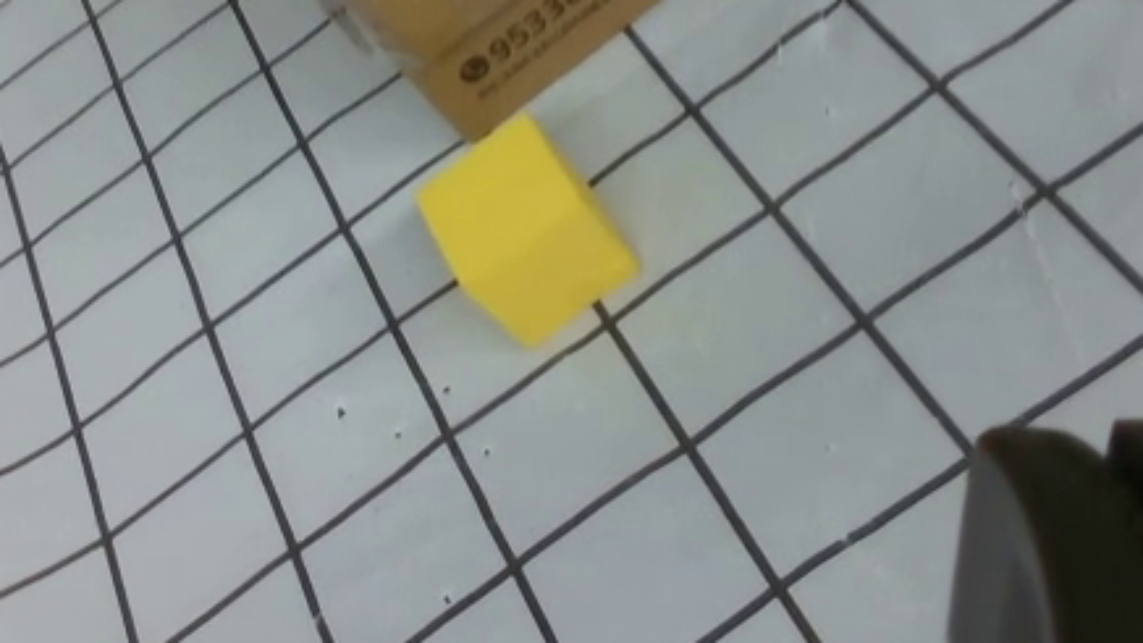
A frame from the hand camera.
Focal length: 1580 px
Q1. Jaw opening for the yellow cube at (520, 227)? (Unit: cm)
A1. The width of the yellow cube at (520, 227) is 3.8 centimeters.

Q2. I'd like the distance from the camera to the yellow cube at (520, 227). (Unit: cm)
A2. The yellow cube at (520, 227) sits 37.3 centimeters from the camera.

